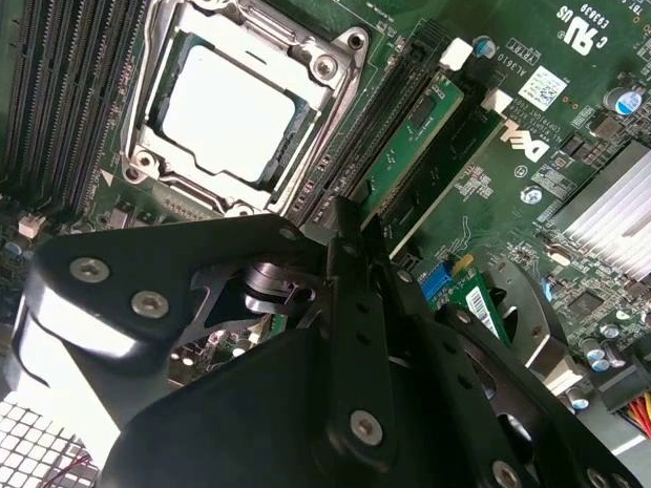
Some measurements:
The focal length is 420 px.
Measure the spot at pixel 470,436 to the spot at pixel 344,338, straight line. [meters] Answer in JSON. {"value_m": 0.028}
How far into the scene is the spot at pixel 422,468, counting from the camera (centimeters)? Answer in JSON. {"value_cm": 7.0}
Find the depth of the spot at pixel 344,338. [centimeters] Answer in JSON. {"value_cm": 8.3}
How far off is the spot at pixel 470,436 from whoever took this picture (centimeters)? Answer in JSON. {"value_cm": 7.2}
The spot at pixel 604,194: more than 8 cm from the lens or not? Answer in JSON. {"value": true}
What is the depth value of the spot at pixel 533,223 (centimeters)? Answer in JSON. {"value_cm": 17.8}
